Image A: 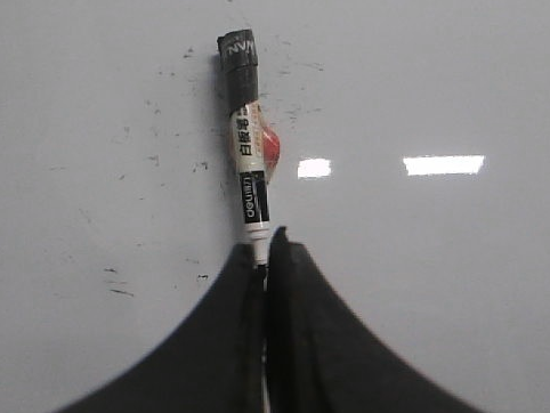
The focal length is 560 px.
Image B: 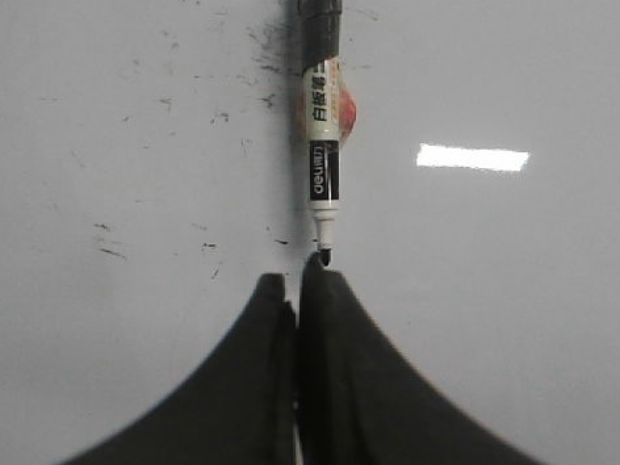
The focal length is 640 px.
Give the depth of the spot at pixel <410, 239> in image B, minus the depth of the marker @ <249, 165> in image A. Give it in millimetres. 104 mm
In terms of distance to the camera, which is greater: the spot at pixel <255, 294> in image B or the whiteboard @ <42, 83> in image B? the whiteboard @ <42, 83> in image B
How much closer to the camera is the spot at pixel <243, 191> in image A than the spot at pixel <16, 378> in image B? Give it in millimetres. 52 mm
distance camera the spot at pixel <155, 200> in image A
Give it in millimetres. 337 mm
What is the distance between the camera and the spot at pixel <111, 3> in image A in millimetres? 334 mm
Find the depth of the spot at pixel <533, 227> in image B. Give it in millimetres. 340 mm
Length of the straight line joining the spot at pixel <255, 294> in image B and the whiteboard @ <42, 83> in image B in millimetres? 260 mm
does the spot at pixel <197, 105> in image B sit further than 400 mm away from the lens no
